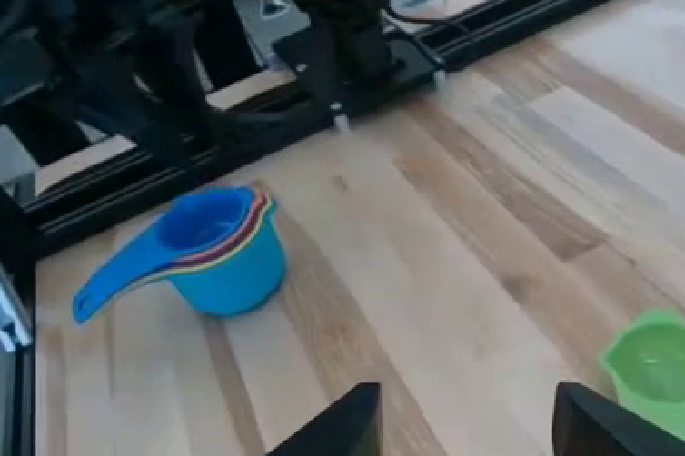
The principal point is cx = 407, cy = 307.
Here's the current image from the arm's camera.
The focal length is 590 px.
camera frame is x right, y up, z forward. where is the green cup, in cm?
=> (12.8, -2.7, 31.2)
